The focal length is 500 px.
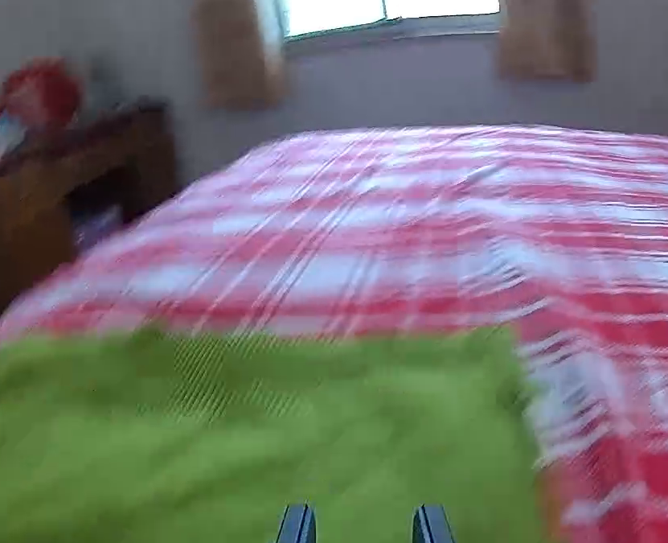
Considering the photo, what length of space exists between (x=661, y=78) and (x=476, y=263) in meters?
1.761

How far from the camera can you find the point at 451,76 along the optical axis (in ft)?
5.943

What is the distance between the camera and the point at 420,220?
49.3 centimetres

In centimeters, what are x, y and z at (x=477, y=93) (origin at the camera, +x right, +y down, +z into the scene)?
(54.3, -72.4, 181.0)

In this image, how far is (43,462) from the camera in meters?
0.218

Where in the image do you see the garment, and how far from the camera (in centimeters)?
(194, 466), 20.5 centimeters

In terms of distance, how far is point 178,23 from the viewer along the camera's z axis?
1.960m

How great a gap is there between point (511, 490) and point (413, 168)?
24.29 inches

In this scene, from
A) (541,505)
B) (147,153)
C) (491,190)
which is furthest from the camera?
(147,153)

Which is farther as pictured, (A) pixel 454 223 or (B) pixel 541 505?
(A) pixel 454 223

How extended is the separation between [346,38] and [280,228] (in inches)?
64.32

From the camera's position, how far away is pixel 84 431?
23.9 cm

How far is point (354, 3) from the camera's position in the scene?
1.859m

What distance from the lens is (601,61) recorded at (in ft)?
5.101

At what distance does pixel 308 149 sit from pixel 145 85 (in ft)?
4.905

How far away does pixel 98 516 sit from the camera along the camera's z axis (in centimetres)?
17.8

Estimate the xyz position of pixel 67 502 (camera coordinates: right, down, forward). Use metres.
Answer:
(-0.128, 0.099, 0.188)

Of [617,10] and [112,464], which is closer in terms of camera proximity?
[112,464]
